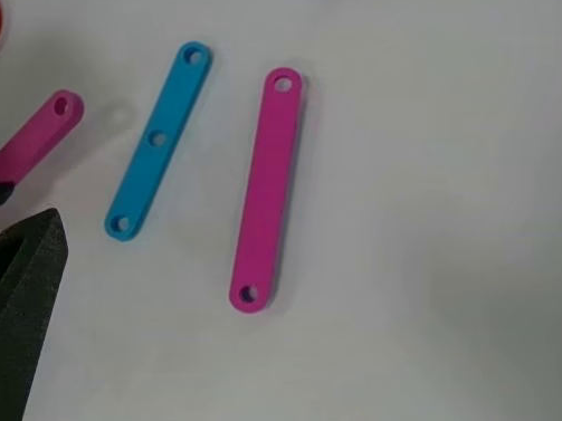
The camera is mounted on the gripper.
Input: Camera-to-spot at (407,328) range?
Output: The camera sees the spot at (407,328) at a depth of 0.357 metres.
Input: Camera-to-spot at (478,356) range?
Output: The camera sees the spot at (478,356) at a depth of 0.347 metres.
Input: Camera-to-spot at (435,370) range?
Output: The camera sees the spot at (435,370) at a depth of 0.348 metres.
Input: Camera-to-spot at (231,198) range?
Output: The camera sees the spot at (231,198) at a depth of 0.393 metres.
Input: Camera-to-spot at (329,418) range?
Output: The camera sees the spot at (329,418) at a depth of 0.350 metres.
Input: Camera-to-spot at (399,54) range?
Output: The camera sees the spot at (399,54) at a depth of 0.402 metres.
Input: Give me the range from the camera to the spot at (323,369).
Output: Looking through the camera, the spot at (323,369) is about 0.357 metres away.
